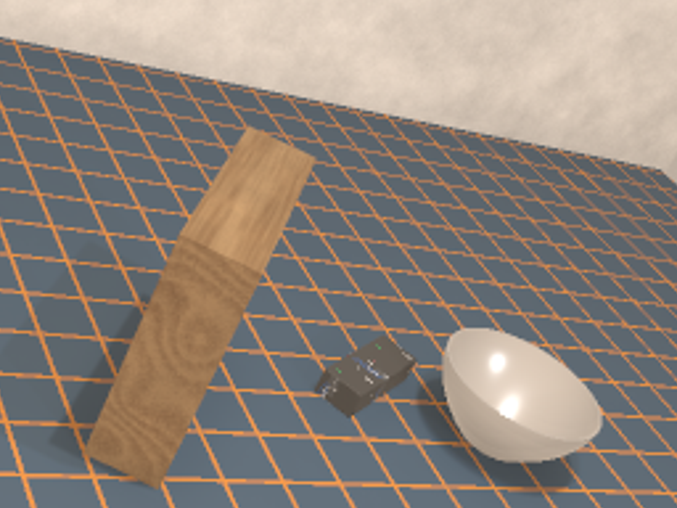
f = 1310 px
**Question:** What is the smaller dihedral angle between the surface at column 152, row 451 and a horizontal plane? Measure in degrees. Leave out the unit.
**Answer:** 90

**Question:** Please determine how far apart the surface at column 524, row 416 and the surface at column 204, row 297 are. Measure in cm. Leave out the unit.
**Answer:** 40.9

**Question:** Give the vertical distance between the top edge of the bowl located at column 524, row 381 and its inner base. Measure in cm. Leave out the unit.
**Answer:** 5.5

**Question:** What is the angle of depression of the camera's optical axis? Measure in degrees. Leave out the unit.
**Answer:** 26

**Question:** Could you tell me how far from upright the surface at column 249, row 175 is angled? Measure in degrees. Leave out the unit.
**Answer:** 90

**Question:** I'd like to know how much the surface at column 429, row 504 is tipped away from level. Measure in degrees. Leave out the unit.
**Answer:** 0

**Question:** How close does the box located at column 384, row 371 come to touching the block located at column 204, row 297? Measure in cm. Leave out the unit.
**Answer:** 7.5

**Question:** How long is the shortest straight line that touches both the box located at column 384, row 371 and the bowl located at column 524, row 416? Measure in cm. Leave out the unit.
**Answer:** 2.5

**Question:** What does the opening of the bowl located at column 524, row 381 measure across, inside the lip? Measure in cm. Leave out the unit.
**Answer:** 12.9

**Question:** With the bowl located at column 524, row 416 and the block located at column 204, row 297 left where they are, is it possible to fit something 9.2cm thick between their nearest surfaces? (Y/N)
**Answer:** Y

